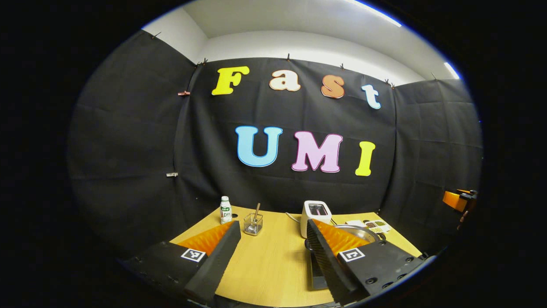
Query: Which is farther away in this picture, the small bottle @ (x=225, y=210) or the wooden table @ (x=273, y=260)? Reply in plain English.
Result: Of the small bottle @ (x=225, y=210) and the wooden table @ (x=273, y=260), the more remote from the camera is the small bottle.
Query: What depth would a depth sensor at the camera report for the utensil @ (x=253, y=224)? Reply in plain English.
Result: From the viewpoint of this photo, the utensil @ (x=253, y=224) is 592 millimeters away.
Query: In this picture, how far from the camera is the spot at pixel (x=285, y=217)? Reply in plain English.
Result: As far as I can tell, the spot at pixel (x=285, y=217) is 825 millimeters from the camera.
